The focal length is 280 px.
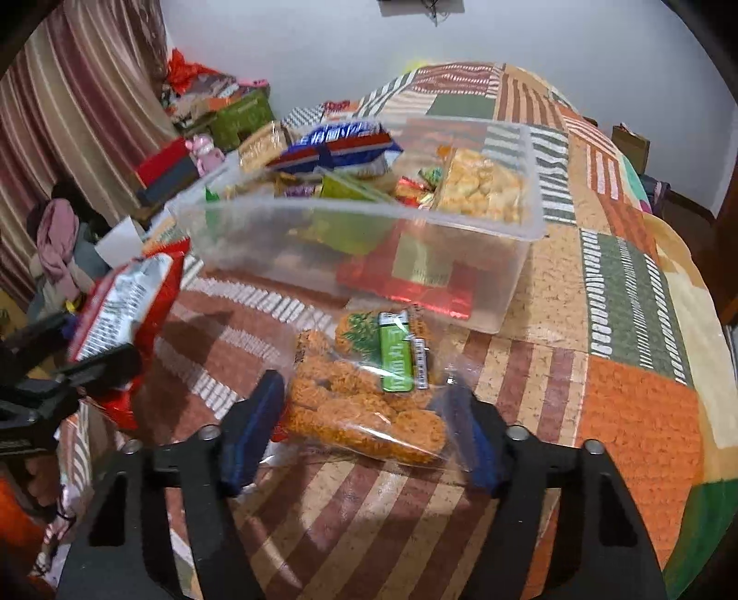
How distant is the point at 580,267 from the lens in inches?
6.00

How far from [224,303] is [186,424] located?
0.097 meters

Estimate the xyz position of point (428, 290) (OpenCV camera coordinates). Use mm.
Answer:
(34, -8, 140)

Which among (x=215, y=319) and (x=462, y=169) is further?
(x=215, y=319)

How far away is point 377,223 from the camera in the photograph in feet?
0.382

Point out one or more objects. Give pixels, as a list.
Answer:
- patchwork tablecloth (637, 416)

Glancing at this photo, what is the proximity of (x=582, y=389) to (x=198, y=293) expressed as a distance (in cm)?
28.3

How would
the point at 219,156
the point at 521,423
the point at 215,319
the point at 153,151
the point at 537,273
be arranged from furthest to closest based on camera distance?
the point at 153,151 > the point at 219,156 > the point at 215,319 > the point at 537,273 > the point at 521,423

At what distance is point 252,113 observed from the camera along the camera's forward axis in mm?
1340

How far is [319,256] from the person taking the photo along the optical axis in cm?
15.6

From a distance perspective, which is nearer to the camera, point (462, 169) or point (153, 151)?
point (462, 169)

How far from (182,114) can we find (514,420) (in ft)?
6.578

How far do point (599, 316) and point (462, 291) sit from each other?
0.093 m

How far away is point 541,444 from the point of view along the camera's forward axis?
0.065 m

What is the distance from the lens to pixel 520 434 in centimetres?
7.1

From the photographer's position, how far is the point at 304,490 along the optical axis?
100mm

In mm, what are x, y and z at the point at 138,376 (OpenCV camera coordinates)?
(-111, 35, 107)

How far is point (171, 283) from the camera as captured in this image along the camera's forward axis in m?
0.135
